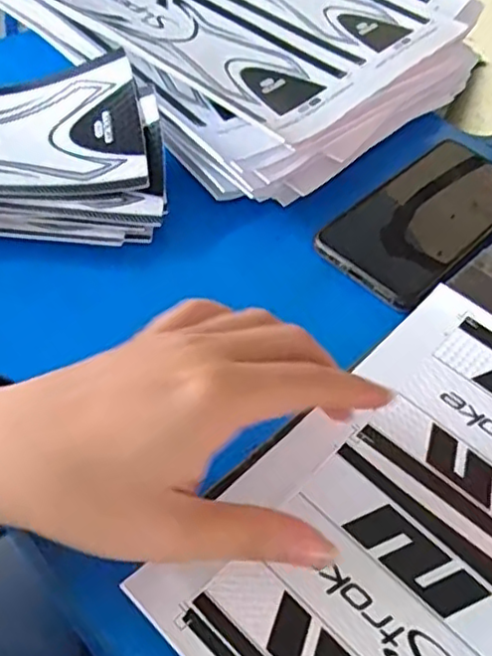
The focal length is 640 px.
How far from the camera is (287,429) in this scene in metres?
0.303

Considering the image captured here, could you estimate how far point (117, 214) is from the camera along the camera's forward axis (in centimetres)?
39.3

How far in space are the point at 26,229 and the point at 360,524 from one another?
0.831ft

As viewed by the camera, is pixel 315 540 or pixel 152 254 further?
pixel 152 254

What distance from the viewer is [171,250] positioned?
0.396 m

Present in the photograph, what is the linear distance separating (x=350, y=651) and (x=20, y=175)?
32.2cm

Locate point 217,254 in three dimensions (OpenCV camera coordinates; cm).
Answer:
(-1.8, -4.5, 39.8)

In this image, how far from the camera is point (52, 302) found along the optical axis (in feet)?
1.315

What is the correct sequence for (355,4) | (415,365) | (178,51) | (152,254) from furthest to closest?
(355,4) > (178,51) > (152,254) > (415,365)

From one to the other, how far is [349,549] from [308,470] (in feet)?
0.123

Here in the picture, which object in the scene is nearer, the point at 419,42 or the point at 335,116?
the point at 335,116

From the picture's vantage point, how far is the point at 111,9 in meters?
0.453

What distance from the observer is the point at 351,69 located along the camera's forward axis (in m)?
0.444

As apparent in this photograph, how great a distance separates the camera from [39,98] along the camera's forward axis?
1.382 ft

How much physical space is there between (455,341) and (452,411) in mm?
46

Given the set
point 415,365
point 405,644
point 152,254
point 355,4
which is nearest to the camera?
point 405,644

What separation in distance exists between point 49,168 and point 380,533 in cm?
28.7

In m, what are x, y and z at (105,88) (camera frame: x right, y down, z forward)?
(-0.091, -0.154, 0.412)

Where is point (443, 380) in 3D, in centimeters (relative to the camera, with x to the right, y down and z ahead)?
(10.2, 2.7, 33.2)

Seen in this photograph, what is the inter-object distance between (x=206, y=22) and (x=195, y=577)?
0.385 metres

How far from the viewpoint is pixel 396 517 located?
0.914 ft

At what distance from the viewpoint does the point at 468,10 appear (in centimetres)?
52.0

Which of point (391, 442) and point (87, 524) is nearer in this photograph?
point (87, 524)
